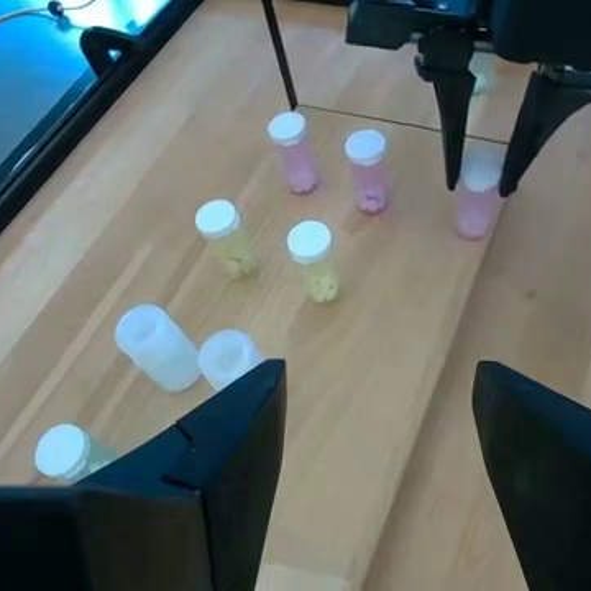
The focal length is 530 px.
[request] Please indicate whether the pink bottle located at [288, 133] is to the right or left of the gripper jaws in the image. Answer in JSON.
[reply] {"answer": "left"}
[request] To be centred horizontally in the shot, must the small pale whitish plastic bottle located at [153, 342] move to the right or to the left? Answer in JSON.
[reply] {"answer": "right"}
[request] vertically in the picture, does the small pale whitish plastic bottle located at [153, 342] go down or up to reach the pink bottle located at [288, 133]? Answer in JSON.
[reply] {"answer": "up"}
